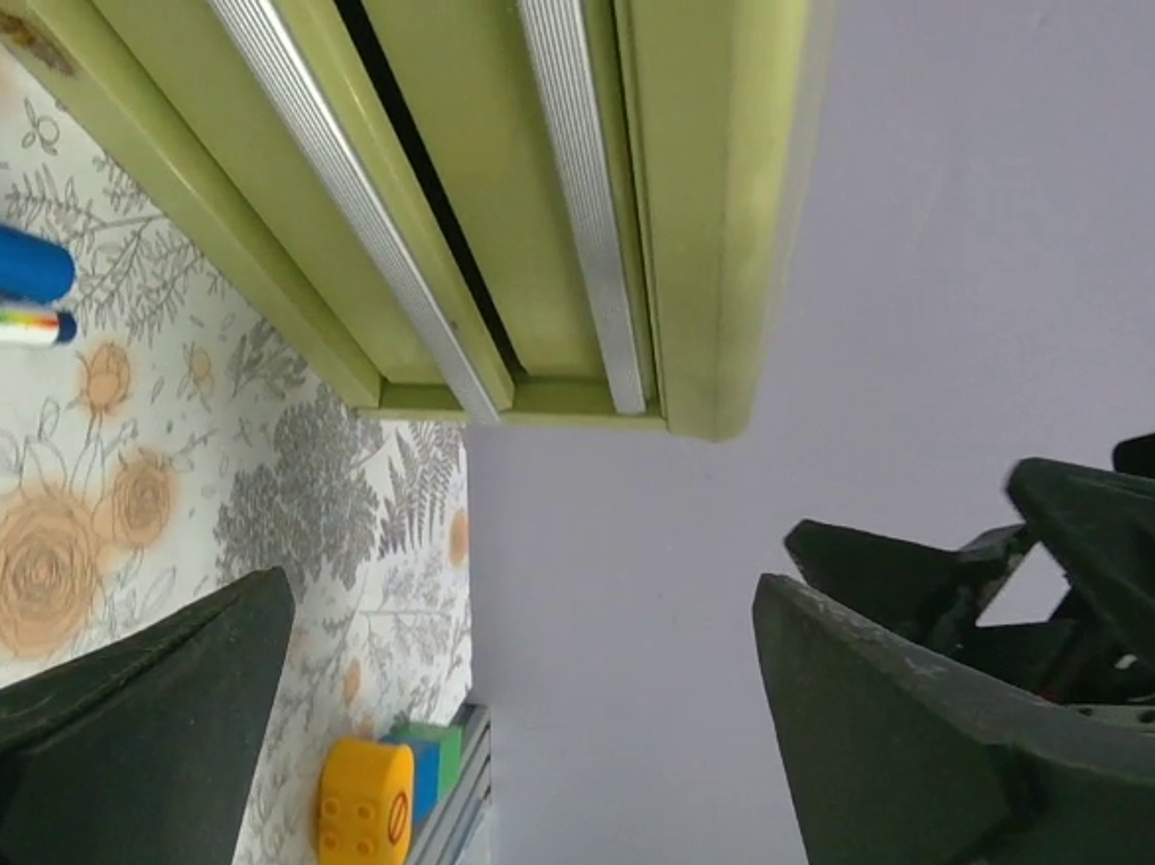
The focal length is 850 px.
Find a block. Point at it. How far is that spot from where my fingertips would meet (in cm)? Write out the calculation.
Where the fingertips would meet: pixel (515, 589), depth ≈ 14.9 cm
Block: pixel (365, 806), depth ≈ 38.0 cm
Forward = object depth − fingertip depth = 38.0 − 14.9 = 23.1 cm
Right of the fingertips ≈ -7.1 cm
Down from the fingertips ≈ 12.7 cm
Distance = √(forward² + right² + down²) = √(23.1² + (-7.1)² + 12.7²) = 27.3 cm
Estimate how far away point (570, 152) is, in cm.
21.1
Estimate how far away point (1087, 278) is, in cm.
50.8
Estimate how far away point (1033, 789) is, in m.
0.067
